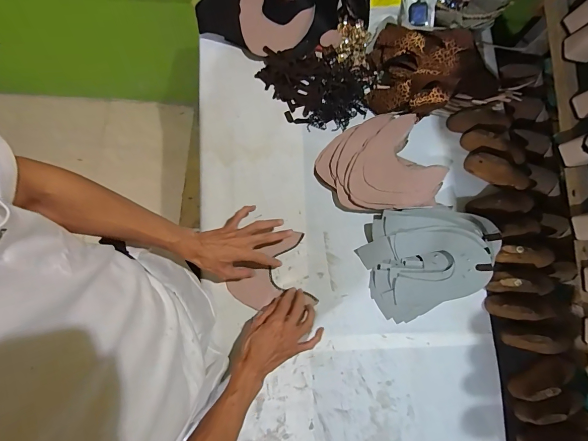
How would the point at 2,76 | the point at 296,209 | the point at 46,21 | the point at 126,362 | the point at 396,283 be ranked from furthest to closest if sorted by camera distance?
the point at 2,76 > the point at 46,21 > the point at 296,209 > the point at 396,283 > the point at 126,362

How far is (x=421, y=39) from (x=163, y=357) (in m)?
0.736

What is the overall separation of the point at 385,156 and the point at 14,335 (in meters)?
0.630

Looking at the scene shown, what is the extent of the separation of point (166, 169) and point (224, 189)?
100.6 cm

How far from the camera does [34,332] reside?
206mm

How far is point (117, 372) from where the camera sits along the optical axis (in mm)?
266

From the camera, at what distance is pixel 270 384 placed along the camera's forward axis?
60.4 centimetres

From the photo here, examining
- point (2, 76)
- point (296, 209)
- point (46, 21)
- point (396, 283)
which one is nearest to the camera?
point (396, 283)

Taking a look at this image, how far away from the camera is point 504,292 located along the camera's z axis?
628 millimetres

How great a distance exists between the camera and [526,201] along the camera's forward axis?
675 millimetres

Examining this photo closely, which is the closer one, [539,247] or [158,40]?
[539,247]

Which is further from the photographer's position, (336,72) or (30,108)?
(30,108)

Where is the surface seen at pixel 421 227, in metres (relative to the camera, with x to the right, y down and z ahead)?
(0.249, 0.013, 0.617)

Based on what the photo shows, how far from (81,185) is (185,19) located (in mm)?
902

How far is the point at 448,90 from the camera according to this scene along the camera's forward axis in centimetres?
64.9

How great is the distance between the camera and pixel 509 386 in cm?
61.2

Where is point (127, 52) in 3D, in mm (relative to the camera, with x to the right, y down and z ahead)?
(-655, -663, 1244)

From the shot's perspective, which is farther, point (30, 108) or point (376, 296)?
point (30, 108)

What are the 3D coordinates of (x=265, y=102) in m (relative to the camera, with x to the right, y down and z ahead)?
(-0.064, -0.266, 0.711)

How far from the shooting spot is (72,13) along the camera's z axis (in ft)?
3.552

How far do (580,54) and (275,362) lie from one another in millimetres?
801

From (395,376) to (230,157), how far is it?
0.555 m

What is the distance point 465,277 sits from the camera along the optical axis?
1.863 feet
